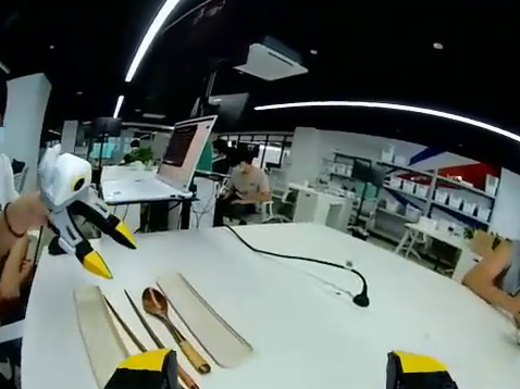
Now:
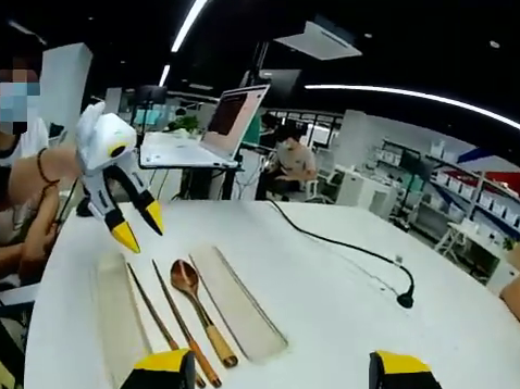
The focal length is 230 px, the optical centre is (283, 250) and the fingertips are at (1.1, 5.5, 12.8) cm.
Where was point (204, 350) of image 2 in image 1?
[180, 361]
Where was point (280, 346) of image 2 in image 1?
[247, 352]
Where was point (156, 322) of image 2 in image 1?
[135, 343]
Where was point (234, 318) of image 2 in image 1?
[203, 333]
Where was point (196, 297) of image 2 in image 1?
[167, 318]
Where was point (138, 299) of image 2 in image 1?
[117, 325]
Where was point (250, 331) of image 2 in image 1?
[219, 343]
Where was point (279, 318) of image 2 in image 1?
[243, 329]
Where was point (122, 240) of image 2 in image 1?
[94, 269]
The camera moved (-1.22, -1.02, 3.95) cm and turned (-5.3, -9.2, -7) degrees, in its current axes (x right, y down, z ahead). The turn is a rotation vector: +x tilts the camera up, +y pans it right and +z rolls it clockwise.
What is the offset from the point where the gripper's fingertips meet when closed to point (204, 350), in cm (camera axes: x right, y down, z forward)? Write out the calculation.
Same point in image 1: (180, 361)
Lens distortion: too large to triangulate
Depth by eye ≈ 22.3 cm
Right of the camera ≈ -8.6 cm
Down from the camera ≈ 11.0 cm
Offset = (right, down, depth) − fingertips = (-8.6, 11.0, 22.3) − (1.1, 5.5, 12.8) = (-9.7, 5.5, 9.5) cm
Is that point where the fingertips would close? no
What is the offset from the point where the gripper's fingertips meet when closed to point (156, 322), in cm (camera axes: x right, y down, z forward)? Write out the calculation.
Same point in image 1: (135, 343)
Lens distortion: too large to triangulate
Depth by eye ≈ 23.3 cm
Right of the camera ≈ -15.1 cm
Down from the camera ≈ 8.6 cm
Offset = (right, down, depth) − fingertips = (-15.1, 8.6, 23.3) − (1.1, 5.5, 12.8) = (-16.2, 3.1, 10.5) cm
Is that point where the fingertips would close? no
